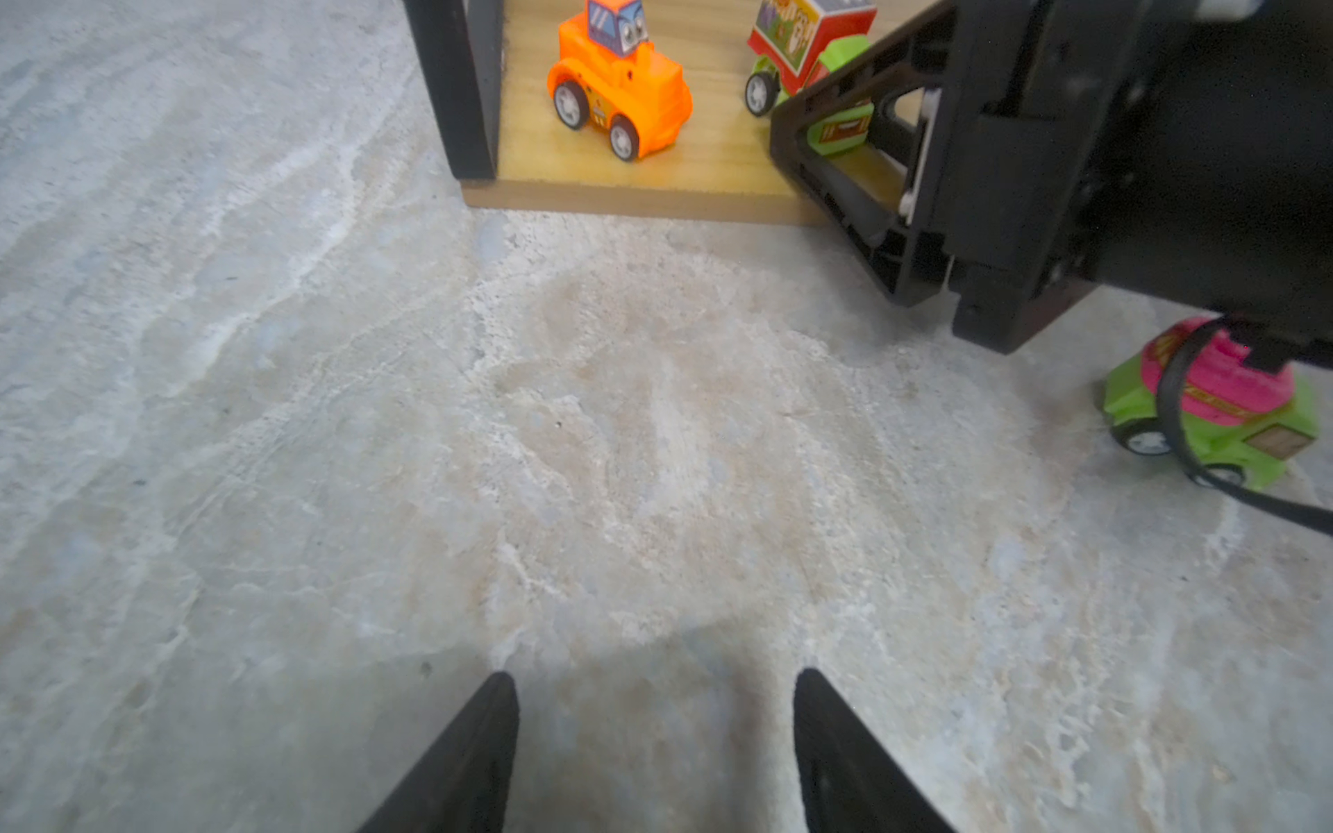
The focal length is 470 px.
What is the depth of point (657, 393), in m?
0.14
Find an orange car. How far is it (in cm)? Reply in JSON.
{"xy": [613, 82], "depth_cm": 14.8}
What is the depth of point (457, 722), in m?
0.08
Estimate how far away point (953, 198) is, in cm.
10.8
